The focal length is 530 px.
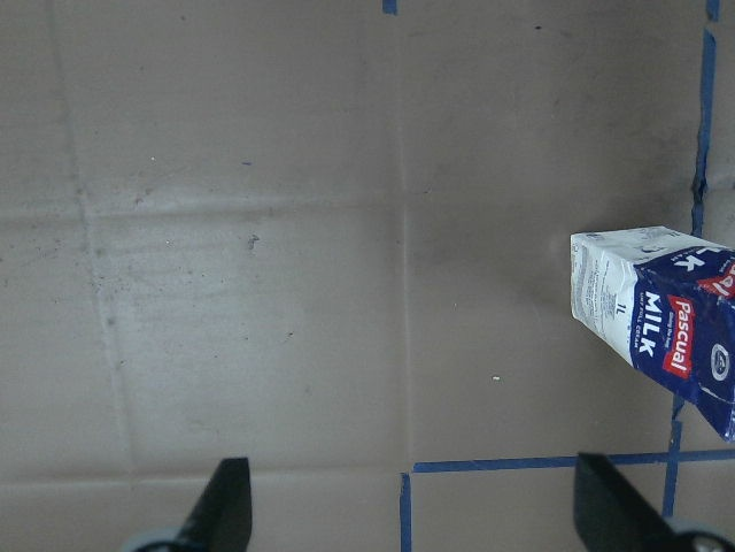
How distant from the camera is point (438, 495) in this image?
18.79 inches

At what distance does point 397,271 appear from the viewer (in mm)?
433

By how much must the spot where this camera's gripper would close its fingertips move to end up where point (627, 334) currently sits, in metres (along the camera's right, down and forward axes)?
(0.149, -0.021, 0.176)

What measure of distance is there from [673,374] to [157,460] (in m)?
0.414

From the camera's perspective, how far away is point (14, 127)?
0.407 m

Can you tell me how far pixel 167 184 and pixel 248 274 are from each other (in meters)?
0.094

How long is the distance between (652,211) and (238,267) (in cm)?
33.5

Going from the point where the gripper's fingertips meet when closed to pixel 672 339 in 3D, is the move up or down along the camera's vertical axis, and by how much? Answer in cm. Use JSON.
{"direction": "up", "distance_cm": 2.2}

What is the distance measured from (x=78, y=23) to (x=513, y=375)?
0.438 m

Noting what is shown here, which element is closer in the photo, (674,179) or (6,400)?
(674,179)

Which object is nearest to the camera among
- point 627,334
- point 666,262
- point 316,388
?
point 666,262

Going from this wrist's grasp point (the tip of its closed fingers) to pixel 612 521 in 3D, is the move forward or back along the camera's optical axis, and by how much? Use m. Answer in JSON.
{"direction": "back", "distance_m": 0.037}

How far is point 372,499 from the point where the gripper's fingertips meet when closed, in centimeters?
35.0

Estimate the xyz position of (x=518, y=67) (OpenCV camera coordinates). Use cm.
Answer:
(10.8, -15.4, 39.8)

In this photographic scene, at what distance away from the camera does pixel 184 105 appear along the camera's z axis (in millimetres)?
404

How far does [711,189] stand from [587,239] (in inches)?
4.44

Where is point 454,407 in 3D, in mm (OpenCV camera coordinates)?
(69, 117, 459)

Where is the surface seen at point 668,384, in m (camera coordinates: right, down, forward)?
(0.170, 0.065, 0.305)

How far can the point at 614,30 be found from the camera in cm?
39.2

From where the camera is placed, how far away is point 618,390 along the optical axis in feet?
1.494

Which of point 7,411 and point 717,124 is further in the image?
point 7,411

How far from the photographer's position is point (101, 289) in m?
0.435

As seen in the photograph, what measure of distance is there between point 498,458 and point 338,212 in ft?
0.847

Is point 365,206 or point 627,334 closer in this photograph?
point 627,334

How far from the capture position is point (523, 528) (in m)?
0.485

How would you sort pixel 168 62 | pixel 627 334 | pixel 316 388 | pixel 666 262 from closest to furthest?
pixel 666 262 → pixel 627 334 → pixel 168 62 → pixel 316 388

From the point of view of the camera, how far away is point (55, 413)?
46.0cm
